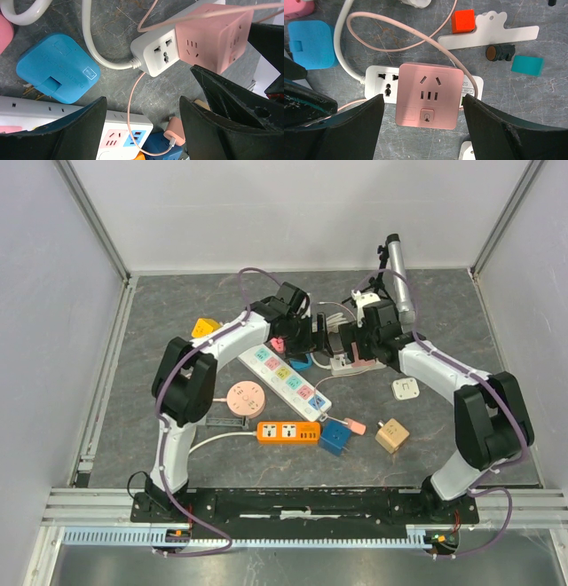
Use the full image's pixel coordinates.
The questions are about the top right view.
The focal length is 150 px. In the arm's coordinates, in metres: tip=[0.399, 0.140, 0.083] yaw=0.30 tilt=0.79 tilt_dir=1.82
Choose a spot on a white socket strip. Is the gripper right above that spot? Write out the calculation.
White socket strip: pixel (381, 83)
Going straight down, the gripper lands at: (423, 96)
Error right in the picture ≈ -0.054 m
Error up in the picture ≈ 0.008 m
Picture right, in the arm's axes = (cos(yaw), sin(yaw)) = (cos(0.30), sin(0.30)) = (0.955, 0.296)
Picture up, in the arm's axes = (-sin(yaw), cos(yaw)) = (-0.296, 0.955)
Move = error right × picture right + error up × picture up = -0.054 × (0.955, 0.296) + 0.008 × (-0.296, 0.955) = (-0.054, -0.008) m
New position = tip + move = (0.399, 0.140) + (-0.054, -0.008) = (0.345, 0.132) m
Distance to move = √((-0.054)² + (-0.008)²) = 0.055 m
Lined up (within 0.02 m)? 0.055 ≥ 0.02, so no
